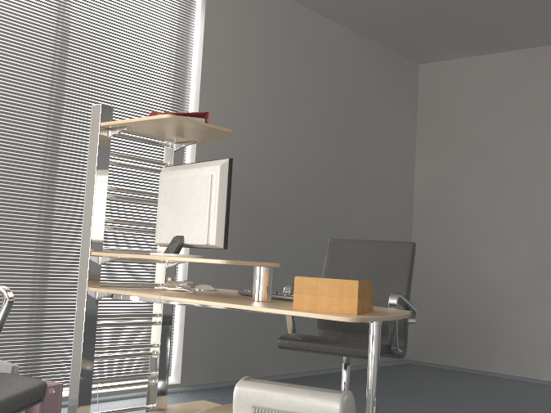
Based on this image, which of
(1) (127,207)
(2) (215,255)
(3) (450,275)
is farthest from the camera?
(3) (450,275)

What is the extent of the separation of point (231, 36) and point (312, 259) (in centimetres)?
194

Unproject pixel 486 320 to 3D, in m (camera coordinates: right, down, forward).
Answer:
(1.92, 1.04, 6.79)

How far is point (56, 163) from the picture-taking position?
4150 millimetres

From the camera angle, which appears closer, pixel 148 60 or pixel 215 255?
pixel 148 60

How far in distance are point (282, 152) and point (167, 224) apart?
2591 mm

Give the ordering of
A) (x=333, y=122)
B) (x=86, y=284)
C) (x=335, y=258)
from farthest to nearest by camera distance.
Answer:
(x=333, y=122) → (x=335, y=258) → (x=86, y=284)

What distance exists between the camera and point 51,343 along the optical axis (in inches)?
162

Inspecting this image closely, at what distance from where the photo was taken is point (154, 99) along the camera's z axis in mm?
4745

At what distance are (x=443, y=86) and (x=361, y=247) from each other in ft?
12.4

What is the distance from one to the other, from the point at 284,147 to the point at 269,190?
0.40m

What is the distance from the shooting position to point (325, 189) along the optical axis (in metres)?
6.16

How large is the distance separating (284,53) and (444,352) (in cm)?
327

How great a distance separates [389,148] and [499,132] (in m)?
1.01

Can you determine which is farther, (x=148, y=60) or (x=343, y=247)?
(x=148, y=60)

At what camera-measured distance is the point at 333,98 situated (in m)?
6.25

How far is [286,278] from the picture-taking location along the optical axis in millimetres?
5733

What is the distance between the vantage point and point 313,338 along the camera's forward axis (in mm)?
3486

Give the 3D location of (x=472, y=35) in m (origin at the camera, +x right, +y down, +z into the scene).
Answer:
(1.73, -1.51, 6.49)

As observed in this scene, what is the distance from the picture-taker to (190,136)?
3408mm

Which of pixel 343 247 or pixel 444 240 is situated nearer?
pixel 343 247

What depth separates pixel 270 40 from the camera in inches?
220

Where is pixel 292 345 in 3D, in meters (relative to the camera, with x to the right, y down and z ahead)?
(0.08, 0.66, 3.47)
